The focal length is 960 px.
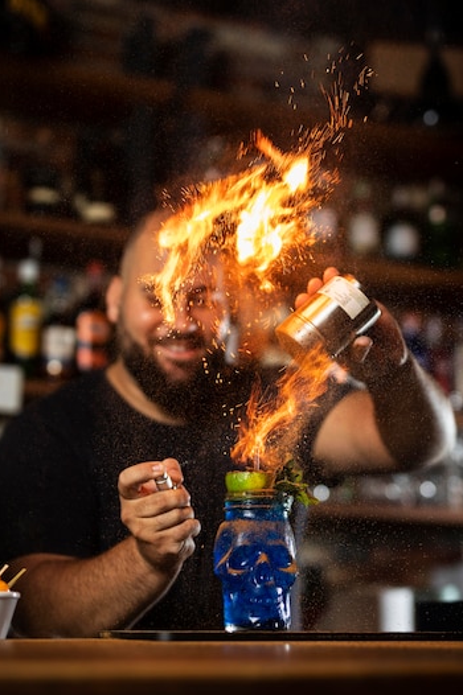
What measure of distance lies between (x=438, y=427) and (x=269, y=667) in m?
0.97

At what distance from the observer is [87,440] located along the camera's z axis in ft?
4.78

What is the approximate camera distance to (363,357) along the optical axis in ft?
4.60

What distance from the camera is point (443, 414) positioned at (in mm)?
1538

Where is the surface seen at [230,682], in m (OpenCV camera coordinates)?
(0.00, 0.21, 0.59)

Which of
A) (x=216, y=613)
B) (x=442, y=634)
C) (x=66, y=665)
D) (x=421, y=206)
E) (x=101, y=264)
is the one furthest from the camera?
(x=421, y=206)

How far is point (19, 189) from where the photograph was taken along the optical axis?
227 centimetres

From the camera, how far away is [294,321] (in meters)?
1.23

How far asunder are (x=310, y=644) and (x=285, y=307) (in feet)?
1.99

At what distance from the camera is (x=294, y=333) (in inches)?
48.2

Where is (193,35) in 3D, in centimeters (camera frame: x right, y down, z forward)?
(-8, -64, 198)

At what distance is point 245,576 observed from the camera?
114 cm

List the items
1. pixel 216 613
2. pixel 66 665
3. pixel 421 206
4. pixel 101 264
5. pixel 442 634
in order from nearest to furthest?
pixel 66 665
pixel 442 634
pixel 216 613
pixel 101 264
pixel 421 206

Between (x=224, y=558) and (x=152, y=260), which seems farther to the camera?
(x=152, y=260)

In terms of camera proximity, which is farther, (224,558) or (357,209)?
(357,209)

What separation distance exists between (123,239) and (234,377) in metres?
0.31

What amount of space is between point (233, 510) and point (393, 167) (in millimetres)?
797

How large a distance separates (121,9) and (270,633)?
5.70 ft

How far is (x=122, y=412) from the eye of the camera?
143 cm

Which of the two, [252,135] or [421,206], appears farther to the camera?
[421,206]

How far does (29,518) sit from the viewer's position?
60.3 inches

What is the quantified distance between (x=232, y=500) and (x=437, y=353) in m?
0.63

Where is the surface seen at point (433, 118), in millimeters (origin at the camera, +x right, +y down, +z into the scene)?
(421, -478, 1997)
